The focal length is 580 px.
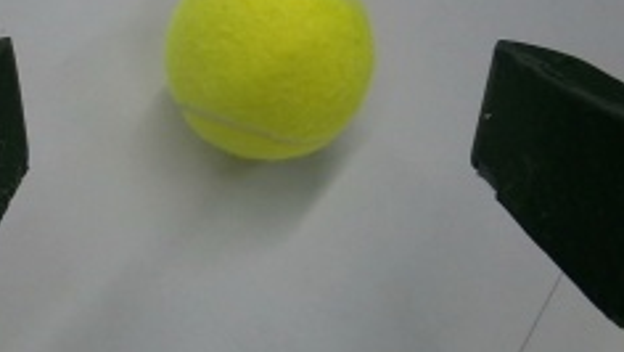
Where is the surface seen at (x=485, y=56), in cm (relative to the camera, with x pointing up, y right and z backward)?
(5.2, 7.4, -26.2)

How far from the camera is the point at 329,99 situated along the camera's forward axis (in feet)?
0.54

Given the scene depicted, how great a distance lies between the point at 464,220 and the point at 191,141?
0.334ft

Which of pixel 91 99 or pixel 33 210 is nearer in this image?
pixel 33 210

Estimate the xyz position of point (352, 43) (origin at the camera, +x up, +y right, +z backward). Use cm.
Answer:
(3.8, 1.1, -16.5)

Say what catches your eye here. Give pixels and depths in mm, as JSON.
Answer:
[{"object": "ball", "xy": [268, 56], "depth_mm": 154}]

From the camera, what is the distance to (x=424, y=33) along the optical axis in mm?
258

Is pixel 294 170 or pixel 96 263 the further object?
pixel 294 170

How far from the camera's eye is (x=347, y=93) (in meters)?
0.17

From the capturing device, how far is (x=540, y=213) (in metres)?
0.10

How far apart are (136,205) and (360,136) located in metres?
0.09

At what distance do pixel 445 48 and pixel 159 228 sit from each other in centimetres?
14.9

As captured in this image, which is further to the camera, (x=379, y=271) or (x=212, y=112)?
(x=379, y=271)

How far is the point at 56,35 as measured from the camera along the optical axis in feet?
0.66

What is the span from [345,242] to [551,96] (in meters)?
0.12

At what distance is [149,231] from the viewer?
7.08 inches

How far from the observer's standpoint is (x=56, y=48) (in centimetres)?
19.8

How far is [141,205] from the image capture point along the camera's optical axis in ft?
0.60
